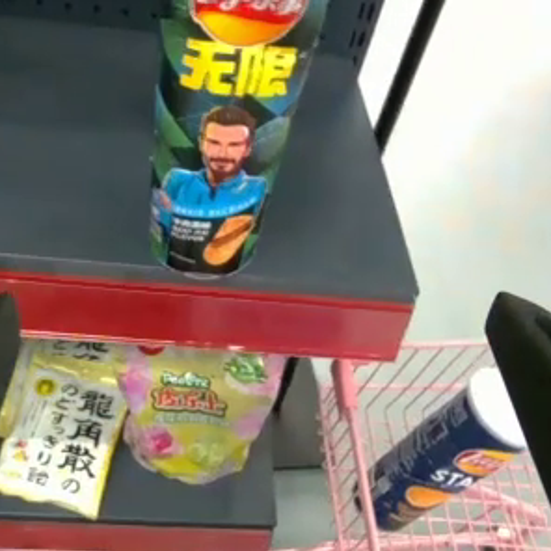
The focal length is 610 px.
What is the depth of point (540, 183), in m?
2.038
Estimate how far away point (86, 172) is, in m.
0.404
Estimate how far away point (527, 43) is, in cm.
258.3
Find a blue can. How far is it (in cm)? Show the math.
Pixel: (462, 443)
Endpoints: (421, 425), (466, 487)
Span in the image = sqrt((466 - 421)^2 + (487 - 425)^2) = 77 px
Real span ≈ 6.5 cm
Distance = focal length * real span / span in the image = 610 * 6.5 / 77 = 51.5 cm
